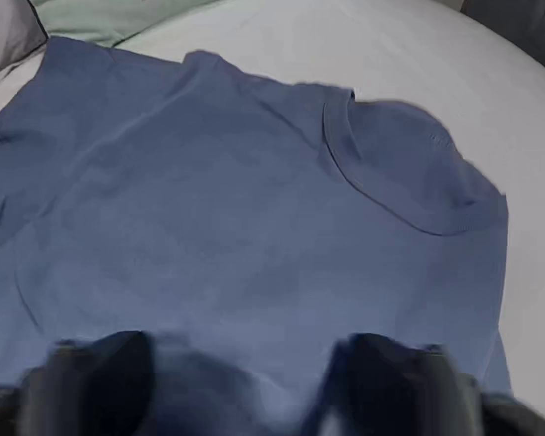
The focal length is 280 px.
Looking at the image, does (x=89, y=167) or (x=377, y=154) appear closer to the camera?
(x=89, y=167)

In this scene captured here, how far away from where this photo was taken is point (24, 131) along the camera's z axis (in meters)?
0.157

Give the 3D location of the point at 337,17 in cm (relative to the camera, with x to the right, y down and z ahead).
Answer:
(11.0, -31.8, 36.9)

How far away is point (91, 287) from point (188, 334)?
2.42 inches

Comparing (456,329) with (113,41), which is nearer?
(456,329)

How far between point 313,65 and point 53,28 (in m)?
0.301

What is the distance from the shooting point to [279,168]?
7.46 inches

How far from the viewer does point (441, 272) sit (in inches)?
6.39

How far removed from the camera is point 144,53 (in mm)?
249

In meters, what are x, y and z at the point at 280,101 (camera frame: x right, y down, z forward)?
(0.008, -0.096, 0.220)

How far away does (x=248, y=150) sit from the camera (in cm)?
19.5

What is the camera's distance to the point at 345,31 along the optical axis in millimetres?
333

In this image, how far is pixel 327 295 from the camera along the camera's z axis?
0.484ft

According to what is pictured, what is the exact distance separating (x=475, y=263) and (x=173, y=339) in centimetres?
19.9

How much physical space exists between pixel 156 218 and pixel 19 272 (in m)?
0.090

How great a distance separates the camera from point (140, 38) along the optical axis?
0.886ft

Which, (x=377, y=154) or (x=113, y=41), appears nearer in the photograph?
(x=377, y=154)

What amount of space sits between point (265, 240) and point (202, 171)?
64 mm

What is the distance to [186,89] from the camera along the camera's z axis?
22.1 cm

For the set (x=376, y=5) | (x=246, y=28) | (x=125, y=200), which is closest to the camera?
(x=125, y=200)

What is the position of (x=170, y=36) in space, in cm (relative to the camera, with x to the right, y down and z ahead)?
(-11.8, -21.6, 27.4)

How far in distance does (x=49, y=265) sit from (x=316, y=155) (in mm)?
193

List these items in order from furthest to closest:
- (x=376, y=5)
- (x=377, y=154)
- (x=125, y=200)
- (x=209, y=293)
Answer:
(x=376, y=5)
(x=377, y=154)
(x=125, y=200)
(x=209, y=293)
